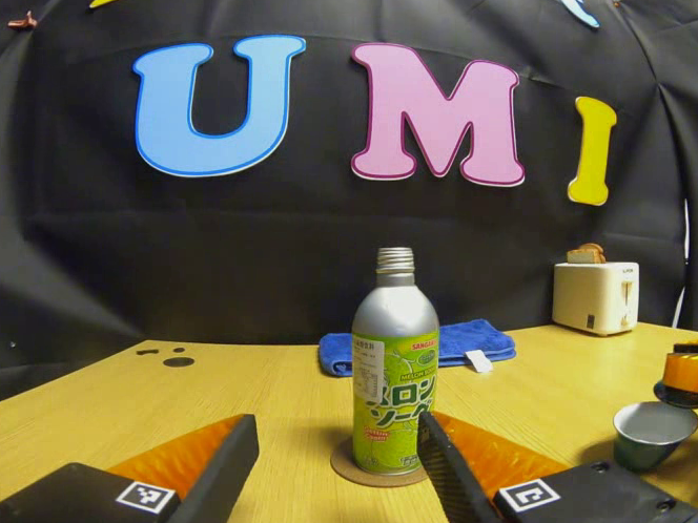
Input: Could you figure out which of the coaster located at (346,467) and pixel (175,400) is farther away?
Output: Pixel (175,400).
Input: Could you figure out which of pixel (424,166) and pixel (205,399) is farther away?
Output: Pixel (424,166).
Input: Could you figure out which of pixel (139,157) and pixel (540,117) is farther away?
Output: Pixel (540,117).
